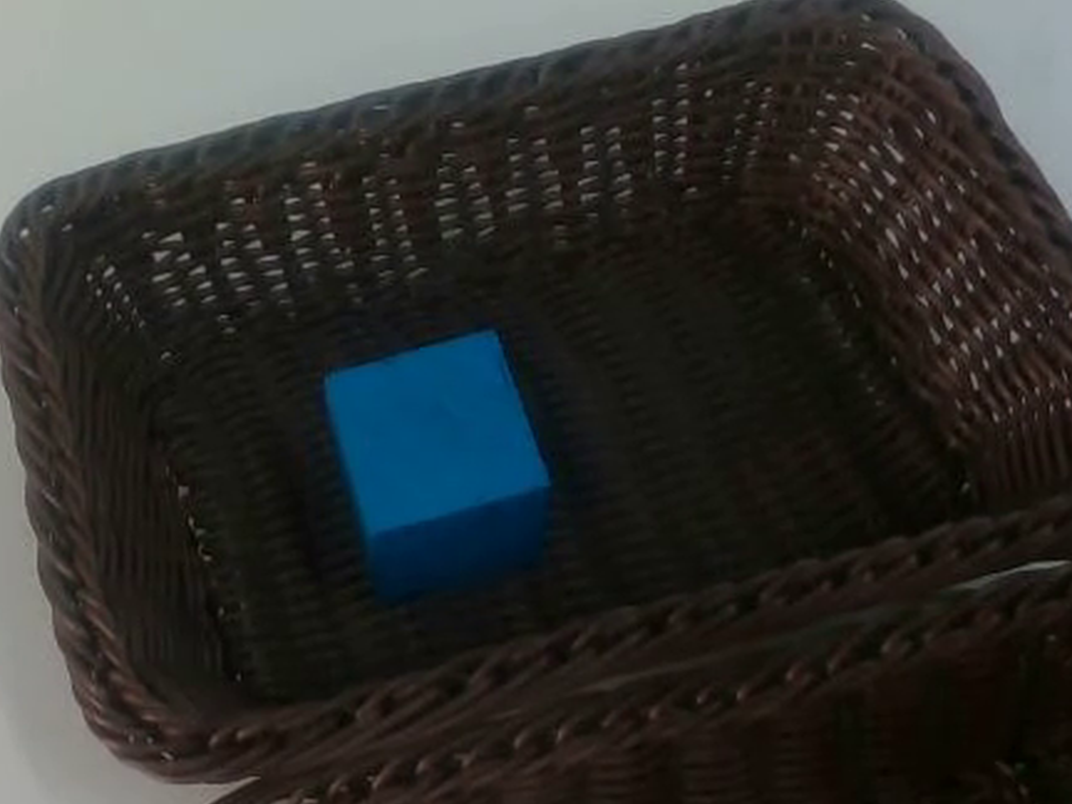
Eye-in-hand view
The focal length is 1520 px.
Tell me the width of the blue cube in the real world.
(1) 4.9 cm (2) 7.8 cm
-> 1
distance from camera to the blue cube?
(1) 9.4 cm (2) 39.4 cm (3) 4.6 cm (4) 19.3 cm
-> 2
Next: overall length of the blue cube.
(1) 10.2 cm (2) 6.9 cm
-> 2
